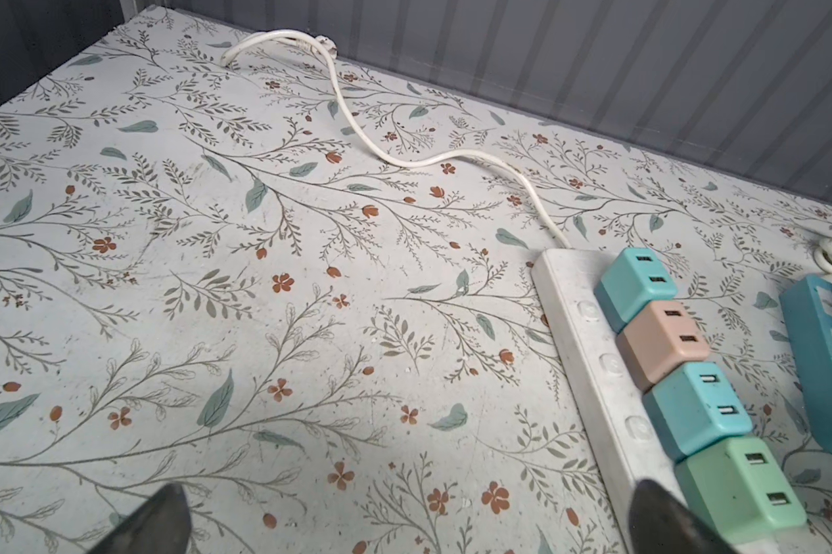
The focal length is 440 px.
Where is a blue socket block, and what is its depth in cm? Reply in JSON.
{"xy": [694, 406], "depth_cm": 25.7}
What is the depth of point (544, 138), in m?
0.535
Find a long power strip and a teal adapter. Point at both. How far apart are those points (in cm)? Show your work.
Long power strip: at (567, 272), depth ≈ 35.5 cm
Teal adapter: at (637, 280), depth ≈ 30.5 cm
Gap across the image ≈ 3.1 cm
Depth gap = 35.5 − 30.5 = 5.0 cm
Total distance = √(gap across the image² + depth gap²) = √(3.1² + 5.0²) = 5.9 cm
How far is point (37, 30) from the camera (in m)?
0.447
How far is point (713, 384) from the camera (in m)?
0.259
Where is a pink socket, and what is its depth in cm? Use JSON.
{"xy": [659, 340], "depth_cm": 28.3}
